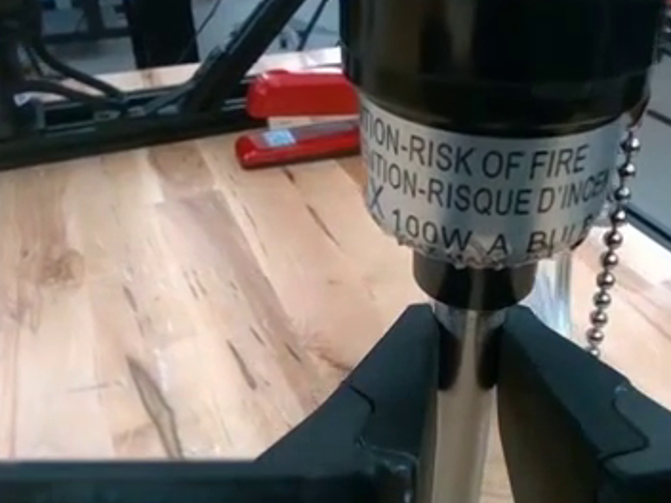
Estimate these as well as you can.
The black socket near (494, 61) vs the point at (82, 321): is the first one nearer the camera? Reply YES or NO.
YES.
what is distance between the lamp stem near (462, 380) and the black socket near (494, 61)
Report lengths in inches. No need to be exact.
2
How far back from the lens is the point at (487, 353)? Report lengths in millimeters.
93
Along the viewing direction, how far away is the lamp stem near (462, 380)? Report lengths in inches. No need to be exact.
4
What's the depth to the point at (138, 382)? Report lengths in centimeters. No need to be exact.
27
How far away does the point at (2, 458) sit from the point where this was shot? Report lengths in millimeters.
248
